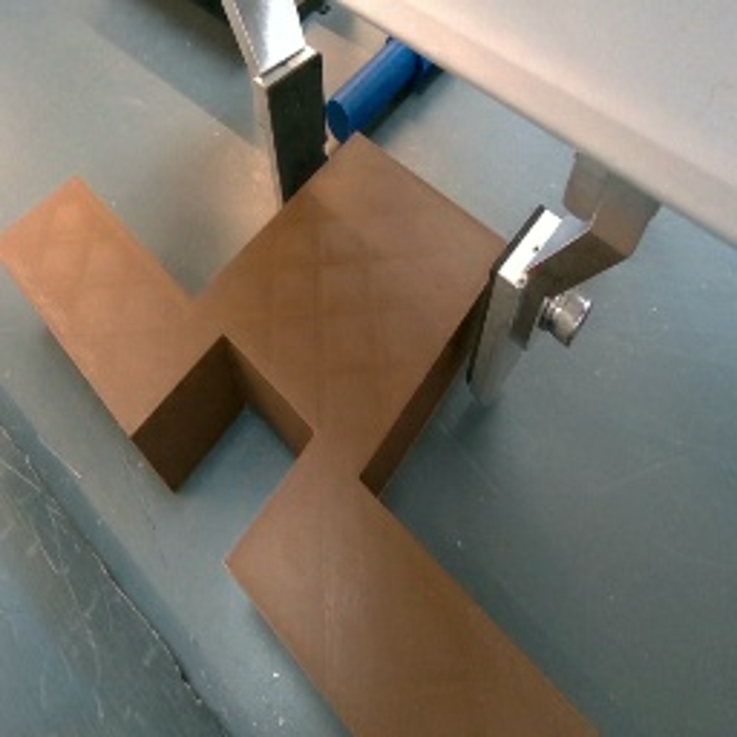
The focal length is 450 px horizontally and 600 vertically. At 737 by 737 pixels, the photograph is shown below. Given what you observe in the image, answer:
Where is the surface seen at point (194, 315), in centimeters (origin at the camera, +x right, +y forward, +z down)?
(-4.5, 12.3, -1.1)

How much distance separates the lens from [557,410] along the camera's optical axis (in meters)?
0.144

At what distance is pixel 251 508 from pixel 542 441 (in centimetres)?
9.0

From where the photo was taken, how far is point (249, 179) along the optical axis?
0.611 ft

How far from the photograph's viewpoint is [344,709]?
86 millimetres

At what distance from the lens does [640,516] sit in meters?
0.130

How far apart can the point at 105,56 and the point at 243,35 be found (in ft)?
0.424

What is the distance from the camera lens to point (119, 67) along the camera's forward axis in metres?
0.218

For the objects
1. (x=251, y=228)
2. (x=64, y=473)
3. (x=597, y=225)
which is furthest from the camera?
(x=251, y=228)

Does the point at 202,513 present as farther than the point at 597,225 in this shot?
Yes

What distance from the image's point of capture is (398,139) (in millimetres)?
195

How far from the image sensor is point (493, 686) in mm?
87

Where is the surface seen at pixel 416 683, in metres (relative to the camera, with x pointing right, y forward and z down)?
(0.011, 0.087, 0.046)

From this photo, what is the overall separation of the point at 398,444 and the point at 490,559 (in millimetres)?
36

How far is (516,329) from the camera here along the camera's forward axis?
0.388 ft

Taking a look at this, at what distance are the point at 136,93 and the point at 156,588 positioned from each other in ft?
0.570

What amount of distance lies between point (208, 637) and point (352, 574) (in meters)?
0.050

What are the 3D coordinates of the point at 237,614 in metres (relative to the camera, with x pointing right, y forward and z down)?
(-0.033, 0.121, 0.050)

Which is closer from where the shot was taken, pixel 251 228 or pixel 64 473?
pixel 64 473

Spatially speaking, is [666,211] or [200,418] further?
[666,211]

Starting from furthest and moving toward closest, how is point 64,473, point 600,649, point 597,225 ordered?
point 64,473
point 600,649
point 597,225

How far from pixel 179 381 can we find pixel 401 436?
5.9 cm

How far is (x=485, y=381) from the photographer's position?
135mm
